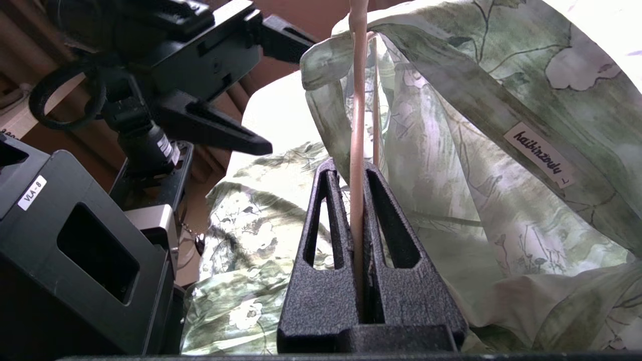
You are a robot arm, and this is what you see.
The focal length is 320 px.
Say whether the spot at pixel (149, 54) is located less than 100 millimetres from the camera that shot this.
No.
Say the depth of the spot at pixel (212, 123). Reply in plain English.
About 199 millimetres.
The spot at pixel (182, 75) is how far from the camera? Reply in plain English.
About 214 millimetres from the camera.
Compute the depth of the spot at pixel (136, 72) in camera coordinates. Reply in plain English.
That's 197 millimetres.
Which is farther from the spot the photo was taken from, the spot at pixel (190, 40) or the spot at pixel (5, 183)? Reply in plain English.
The spot at pixel (5, 183), it's more distant.
